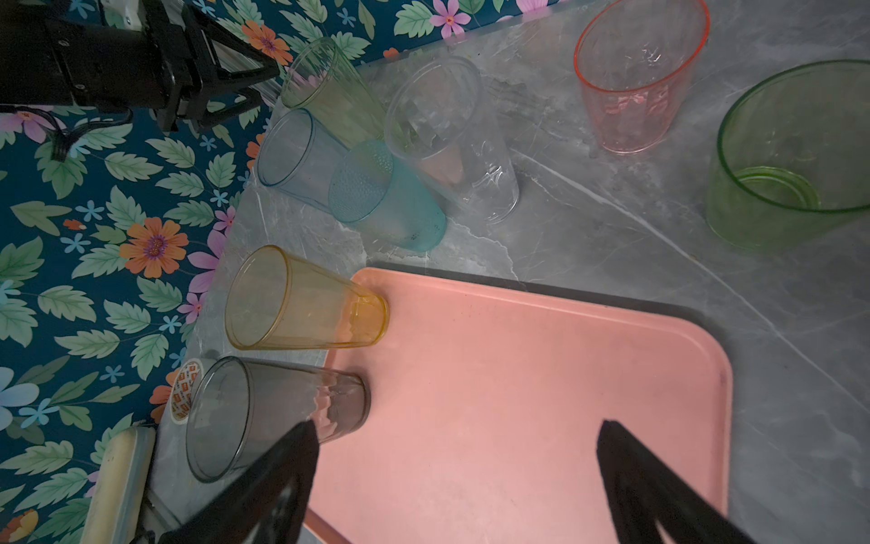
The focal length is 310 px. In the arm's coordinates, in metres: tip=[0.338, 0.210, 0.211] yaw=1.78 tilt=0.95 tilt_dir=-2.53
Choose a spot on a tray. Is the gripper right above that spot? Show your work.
Tray: pixel (500, 372)
Where the gripper would land: (562, 408)
Offset right in the image ≈ -0.051 m
Offset up in the image ≈ 0.028 m
Image right, in the arm's axes = (cos(yaw), sin(yaw)) = (cos(1.78), sin(1.78)) = (-0.208, 0.978)
Image up, in the arm's axes = (-sin(yaw), cos(yaw)) = (-0.978, -0.208)
Move = offset right · image right + offset up · image up = -0.051 · (-0.208, 0.978) + 0.028 · (-0.978, -0.208) = (-0.017, -0.056) m
New position = tip + move = (0.338, 0.210) + (-0.017, -0.056) = (0.321, 0.154) m
Length of the move = √((-0.017)² + (-0.056)²) = 0.059 m
Lined up (within 0.02 m)? 0.059 ≥ 0.02, so no
